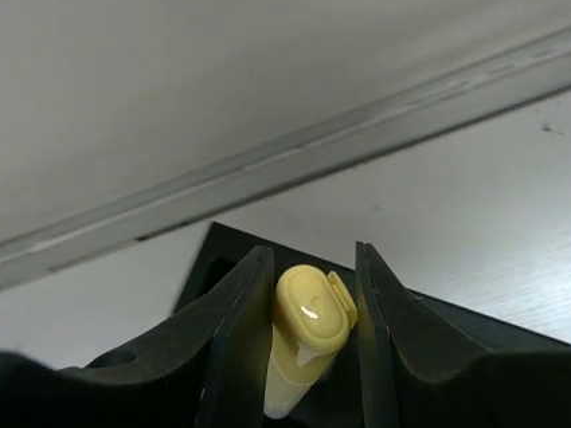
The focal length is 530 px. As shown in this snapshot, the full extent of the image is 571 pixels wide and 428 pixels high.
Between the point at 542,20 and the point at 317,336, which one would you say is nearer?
the point at 317,336

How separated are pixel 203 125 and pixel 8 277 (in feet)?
0.77

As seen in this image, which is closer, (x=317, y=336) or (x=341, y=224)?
(x=317, y=336)

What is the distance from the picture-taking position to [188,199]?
0.44m

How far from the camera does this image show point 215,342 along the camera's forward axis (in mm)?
85

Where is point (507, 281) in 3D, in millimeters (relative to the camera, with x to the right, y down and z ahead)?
(141, 43, 329)

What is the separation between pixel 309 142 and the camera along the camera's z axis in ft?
1.39

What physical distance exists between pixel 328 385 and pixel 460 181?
0.19 metres

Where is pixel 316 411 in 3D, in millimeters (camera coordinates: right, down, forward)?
(13, 81, 222)

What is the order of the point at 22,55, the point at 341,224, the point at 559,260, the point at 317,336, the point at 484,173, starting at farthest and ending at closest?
the point at 341,224
the point at 484,173
the point at 559,260
the point at 22,55
the point at 317,336

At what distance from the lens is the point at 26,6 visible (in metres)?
0.25

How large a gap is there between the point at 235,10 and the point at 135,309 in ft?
0.80

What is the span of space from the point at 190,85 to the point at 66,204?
7.44 inches

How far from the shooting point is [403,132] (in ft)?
1.29

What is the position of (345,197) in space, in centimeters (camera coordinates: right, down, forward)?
(4.5, -1.2, 38.7)

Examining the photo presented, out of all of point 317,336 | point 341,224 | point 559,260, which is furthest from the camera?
point 341,224

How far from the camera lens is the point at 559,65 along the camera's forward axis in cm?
36.5

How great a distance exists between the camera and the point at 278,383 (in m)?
0.15

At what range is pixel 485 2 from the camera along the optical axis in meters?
0.32

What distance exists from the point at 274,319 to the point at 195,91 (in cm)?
24.5

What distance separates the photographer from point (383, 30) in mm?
331

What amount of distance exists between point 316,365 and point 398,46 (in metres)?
0.27

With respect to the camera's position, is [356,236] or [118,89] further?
[356,236]
